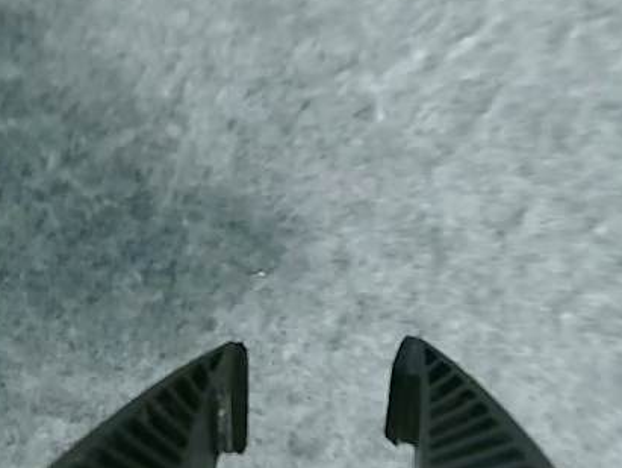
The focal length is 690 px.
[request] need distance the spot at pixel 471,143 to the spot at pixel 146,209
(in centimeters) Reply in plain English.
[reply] Straight-line distance, the spot at pixel 471,143 to the spot at pixel 146,209: 8.2 centimeters.
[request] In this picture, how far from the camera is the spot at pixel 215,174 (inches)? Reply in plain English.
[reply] In camera coordinates, the spot at pixel 215,174 has a depth of 6.7 inches.
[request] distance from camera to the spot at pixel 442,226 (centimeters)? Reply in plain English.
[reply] The depth of the spot at pixel 442,226 is 16.7 centimeters.
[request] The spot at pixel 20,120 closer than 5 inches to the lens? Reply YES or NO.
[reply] NO.
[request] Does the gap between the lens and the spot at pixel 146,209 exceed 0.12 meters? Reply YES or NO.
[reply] YES.
